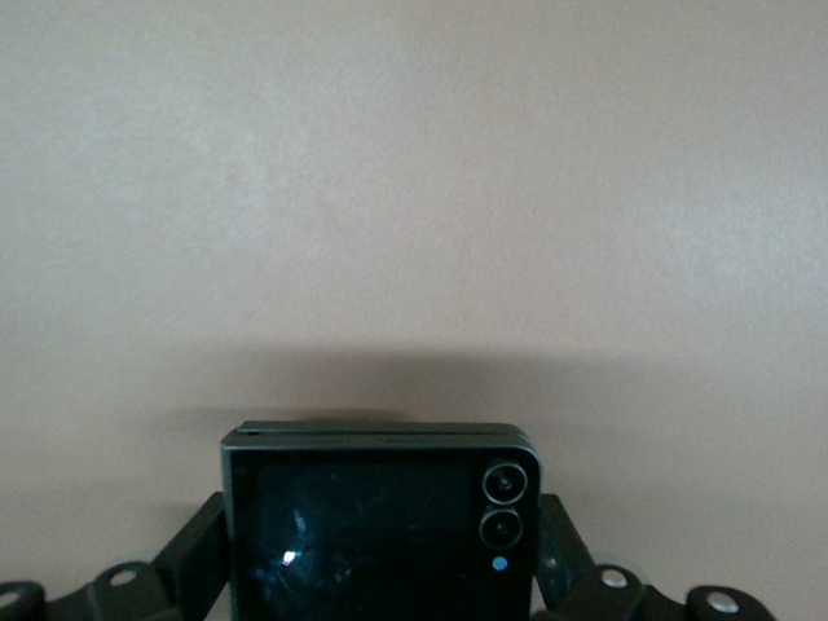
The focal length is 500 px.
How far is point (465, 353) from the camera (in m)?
0.176
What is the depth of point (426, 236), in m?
0.171
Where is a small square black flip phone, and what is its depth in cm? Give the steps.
Location: (360, 523)
Endpoints: (228, 521), (536, 521)
Span in the image = 536 − 228 = 308 px
Actual span ≈ 8.3 cm
Distance = focal length × actual span / span in the image = 500 × 8.3 / 308 = 13.5 cm
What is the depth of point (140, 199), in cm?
16.0
